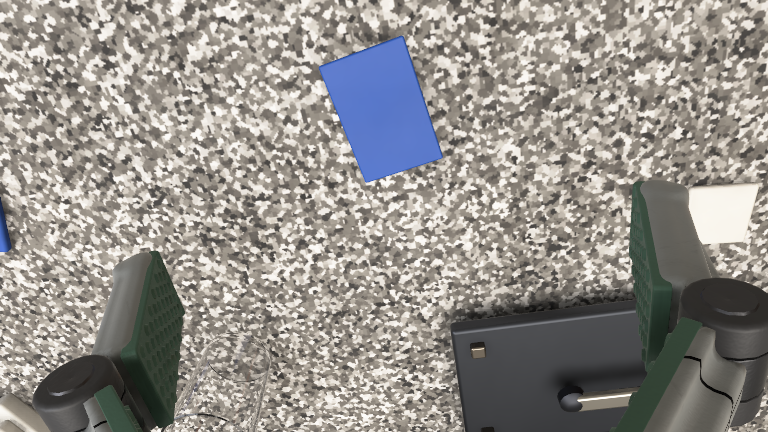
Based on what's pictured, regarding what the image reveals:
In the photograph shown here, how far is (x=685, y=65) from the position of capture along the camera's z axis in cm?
34.3

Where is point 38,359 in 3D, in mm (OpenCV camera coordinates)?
(-315, 131, 474)

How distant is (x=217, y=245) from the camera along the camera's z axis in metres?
0.414

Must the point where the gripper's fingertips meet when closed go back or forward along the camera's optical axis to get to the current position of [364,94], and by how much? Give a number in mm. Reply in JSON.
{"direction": "forward", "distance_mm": 195}

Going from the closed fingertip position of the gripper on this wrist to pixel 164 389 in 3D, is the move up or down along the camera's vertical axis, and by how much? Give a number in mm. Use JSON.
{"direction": "down", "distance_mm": 31}

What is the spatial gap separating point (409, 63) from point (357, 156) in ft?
0.245

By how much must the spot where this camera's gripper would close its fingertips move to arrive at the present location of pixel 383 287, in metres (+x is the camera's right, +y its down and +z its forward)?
(-0.003, 0.049, 0.273)

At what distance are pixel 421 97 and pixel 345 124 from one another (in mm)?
56

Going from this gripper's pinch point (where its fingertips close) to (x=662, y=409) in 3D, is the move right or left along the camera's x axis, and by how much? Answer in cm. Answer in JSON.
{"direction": "right", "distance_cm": 4.1}

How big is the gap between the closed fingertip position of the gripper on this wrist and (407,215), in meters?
0.242

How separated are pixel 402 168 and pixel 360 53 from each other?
0.086m

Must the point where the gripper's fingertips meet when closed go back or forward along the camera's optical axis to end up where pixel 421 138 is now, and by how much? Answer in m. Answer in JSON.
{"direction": "forward", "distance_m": 0.209}

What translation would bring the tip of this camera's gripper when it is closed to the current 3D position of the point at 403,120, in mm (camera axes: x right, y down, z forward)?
(11, -77, 203)

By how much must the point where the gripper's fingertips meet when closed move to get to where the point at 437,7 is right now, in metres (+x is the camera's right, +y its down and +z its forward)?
(0.031, -0.143, 0.171)

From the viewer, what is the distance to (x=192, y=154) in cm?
37.8

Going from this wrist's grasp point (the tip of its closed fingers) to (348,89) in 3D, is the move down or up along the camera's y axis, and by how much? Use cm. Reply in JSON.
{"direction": "up", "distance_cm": 9.6}

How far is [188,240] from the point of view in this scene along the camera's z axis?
412mm

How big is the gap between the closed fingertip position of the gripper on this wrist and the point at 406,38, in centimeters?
22.0

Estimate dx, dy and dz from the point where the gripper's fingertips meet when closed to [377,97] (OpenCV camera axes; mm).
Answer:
(-7, -91, 196)

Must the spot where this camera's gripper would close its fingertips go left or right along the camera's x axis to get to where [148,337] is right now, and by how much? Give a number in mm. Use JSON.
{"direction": "left", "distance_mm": 60}
